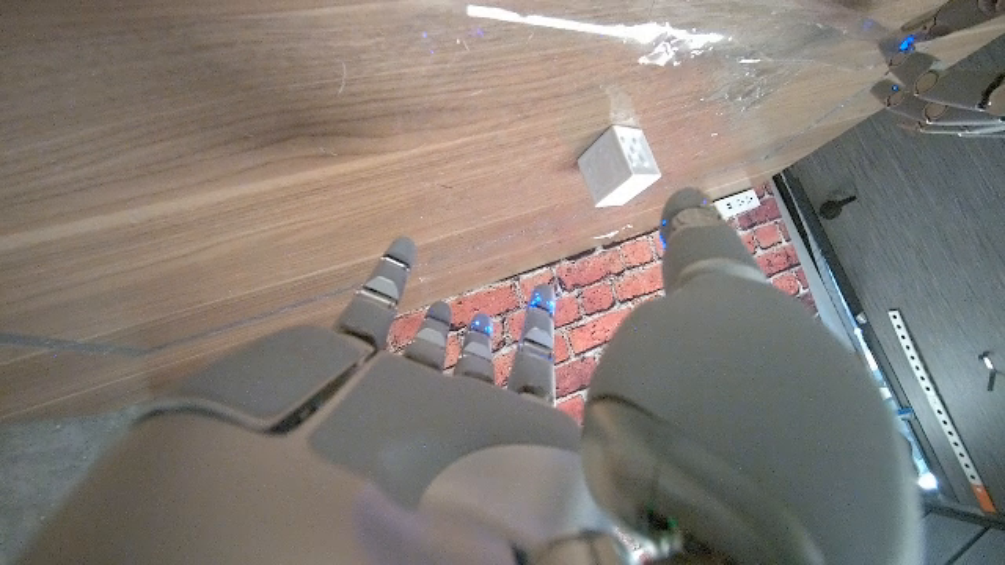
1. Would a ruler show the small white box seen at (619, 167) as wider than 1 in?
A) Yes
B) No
A
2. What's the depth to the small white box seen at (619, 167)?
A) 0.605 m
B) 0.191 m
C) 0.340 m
C
